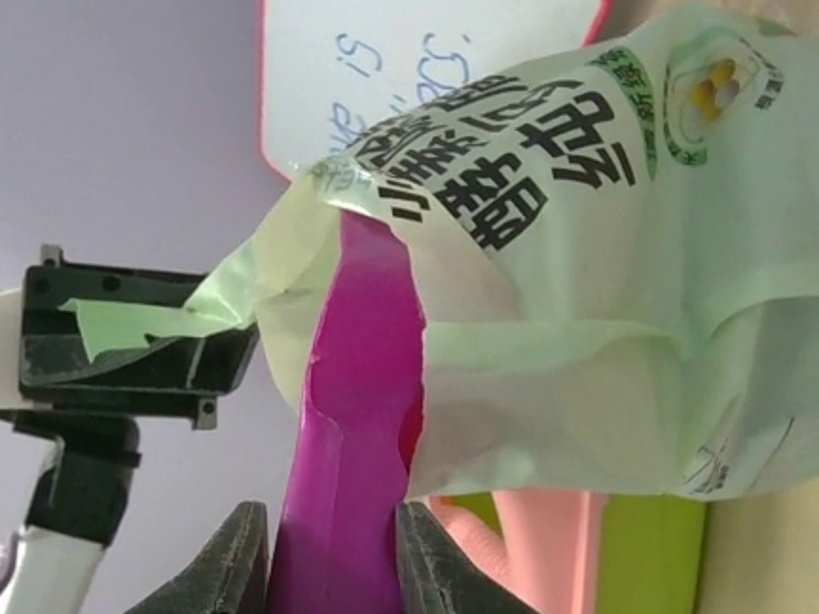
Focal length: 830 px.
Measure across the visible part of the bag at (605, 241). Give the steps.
Actual size ≈ 12.2 cm
Edges: (605, 44), (605, 491)
Size in pixels = 491 − 44 = 447 px
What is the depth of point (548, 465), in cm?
20.3
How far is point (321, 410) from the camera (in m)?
0.155
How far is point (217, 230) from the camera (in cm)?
95.6
